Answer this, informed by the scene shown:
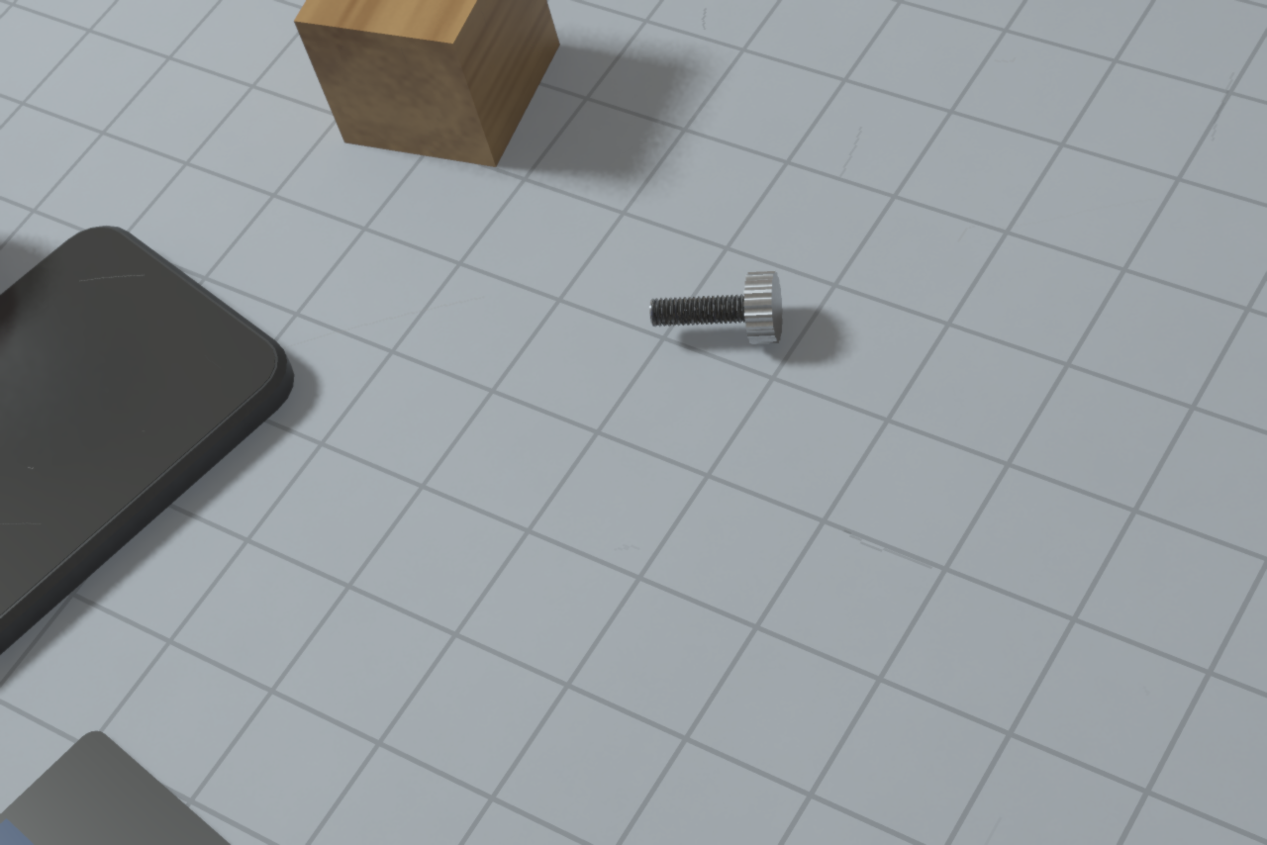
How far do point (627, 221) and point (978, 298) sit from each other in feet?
0.257

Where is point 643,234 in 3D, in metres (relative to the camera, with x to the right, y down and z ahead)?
(0.002, -0.040, 0.501)

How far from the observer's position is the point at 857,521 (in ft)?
1.468

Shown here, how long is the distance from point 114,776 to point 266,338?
99mm

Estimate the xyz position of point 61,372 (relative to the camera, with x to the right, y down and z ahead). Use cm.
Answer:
(-12.0, -1.0, 49.8)

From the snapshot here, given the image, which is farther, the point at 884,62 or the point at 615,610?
the point at 884,62

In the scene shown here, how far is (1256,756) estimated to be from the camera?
40.4 centimetres

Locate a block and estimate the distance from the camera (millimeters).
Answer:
(430, 71), 501 millimeters

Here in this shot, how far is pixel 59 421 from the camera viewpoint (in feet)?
1.606

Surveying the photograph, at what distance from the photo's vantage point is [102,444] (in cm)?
48.4

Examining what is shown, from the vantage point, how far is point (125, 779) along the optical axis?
17.46 inches

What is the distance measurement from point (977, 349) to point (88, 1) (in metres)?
0.247

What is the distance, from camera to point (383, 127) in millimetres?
524

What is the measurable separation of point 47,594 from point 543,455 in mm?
101

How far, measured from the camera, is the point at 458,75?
0.499 m

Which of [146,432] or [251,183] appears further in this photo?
[251,183]

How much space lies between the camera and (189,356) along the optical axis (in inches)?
19.43

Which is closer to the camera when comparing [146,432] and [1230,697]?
[1230,697]
